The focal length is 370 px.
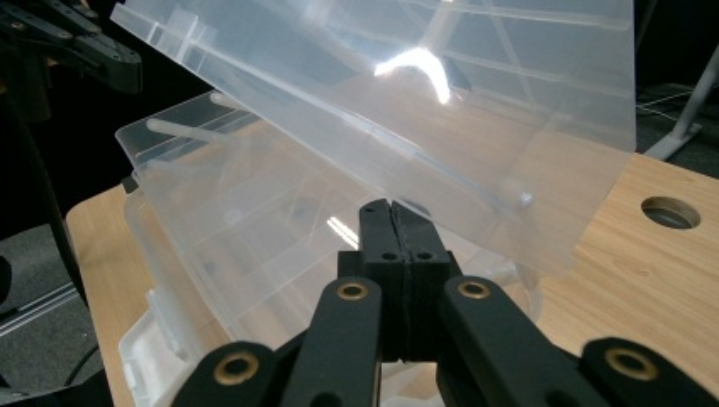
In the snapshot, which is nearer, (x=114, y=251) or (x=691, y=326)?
(x=691, y=326)

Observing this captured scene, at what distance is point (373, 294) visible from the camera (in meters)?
0.067

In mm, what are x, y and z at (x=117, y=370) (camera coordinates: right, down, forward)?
(-212, 148, 322)

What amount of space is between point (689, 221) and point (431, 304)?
1.466 ft

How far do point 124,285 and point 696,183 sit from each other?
63.8 cm

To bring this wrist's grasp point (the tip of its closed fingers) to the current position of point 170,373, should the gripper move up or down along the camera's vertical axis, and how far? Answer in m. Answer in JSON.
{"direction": "down", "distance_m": 0.102}

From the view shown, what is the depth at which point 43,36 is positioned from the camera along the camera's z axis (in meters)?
0.237

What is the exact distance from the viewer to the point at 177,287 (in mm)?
270

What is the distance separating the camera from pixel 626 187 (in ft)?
1.364

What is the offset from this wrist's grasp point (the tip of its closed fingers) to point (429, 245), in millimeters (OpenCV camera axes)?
(8, 3, -27)

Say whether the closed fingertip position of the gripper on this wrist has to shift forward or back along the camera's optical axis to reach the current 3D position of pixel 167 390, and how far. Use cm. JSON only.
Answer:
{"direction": "forward", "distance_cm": 11.4}

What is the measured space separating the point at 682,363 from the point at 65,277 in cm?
165.9

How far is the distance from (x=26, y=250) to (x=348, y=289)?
190.3 cm

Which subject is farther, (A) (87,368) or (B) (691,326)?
(A) (87,368)

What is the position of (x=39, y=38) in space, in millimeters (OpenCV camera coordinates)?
(-206, -107, 237)

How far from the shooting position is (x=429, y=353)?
3.08 inches

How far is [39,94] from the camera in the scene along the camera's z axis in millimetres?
283

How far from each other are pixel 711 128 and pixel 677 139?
0.244 meters

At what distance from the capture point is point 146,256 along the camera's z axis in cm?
28.0

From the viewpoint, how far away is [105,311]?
374mm

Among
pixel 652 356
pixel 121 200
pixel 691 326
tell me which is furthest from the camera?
pixel 121 200

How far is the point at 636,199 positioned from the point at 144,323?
488 mm

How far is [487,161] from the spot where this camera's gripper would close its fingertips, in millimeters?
38

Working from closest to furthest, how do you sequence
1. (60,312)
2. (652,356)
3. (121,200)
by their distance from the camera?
(652,356) < (121,200) < (60,312)

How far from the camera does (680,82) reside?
5.510 ft

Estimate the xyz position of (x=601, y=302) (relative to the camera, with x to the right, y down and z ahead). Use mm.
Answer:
(209, 86, 316)

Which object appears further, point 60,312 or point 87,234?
point 60,312
